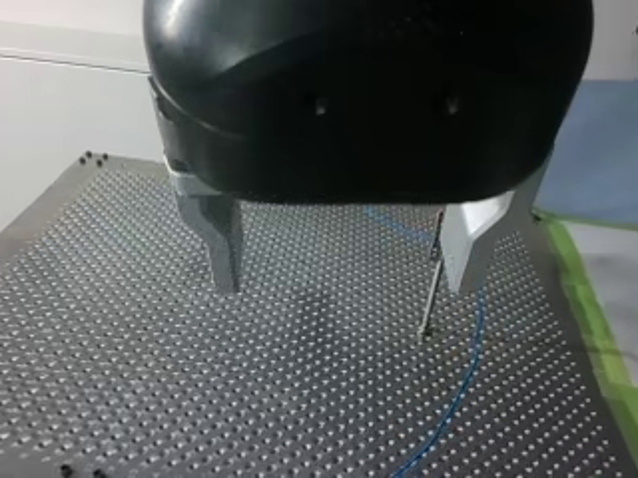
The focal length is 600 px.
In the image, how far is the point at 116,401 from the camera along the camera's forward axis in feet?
1.959

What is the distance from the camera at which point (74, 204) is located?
0.937 meters

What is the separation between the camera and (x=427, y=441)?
0.598 meters

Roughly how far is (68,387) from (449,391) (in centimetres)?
40.1

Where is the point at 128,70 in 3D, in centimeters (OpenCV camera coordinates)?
(-46.8, -41.4, 149.1)

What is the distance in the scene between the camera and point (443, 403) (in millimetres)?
645

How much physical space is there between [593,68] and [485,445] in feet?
4.241

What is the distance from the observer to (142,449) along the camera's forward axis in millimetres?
551

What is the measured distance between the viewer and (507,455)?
1.948ft

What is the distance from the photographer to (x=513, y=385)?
682mm

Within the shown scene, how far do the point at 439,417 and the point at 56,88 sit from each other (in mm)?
1321

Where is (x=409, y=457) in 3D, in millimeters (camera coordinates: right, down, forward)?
(87, 209, 577)

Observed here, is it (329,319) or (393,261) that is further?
(393,261)

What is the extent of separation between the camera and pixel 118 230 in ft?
2.899

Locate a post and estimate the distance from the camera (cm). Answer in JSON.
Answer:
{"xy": [433, 289], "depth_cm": 71.6}

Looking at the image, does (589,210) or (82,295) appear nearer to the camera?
(82,295)

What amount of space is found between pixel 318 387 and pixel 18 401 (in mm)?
300

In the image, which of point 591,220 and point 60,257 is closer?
point 60,257
